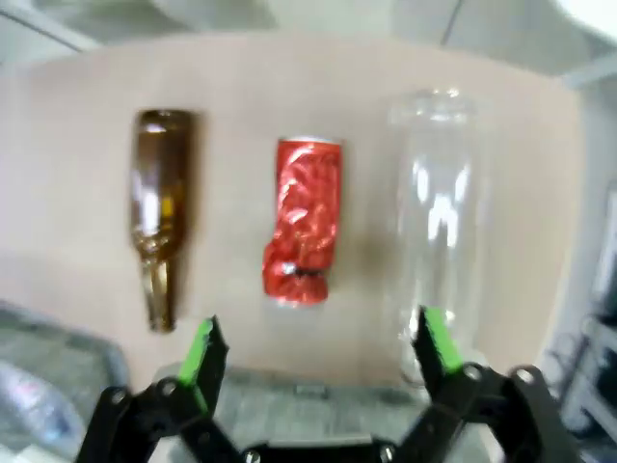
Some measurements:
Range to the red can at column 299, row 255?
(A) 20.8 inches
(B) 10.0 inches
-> B
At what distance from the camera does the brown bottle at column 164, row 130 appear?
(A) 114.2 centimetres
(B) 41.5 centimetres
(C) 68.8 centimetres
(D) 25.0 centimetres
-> D
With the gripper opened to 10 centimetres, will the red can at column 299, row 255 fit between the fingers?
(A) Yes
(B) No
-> A
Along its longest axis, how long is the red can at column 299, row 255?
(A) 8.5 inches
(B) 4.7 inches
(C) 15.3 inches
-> B
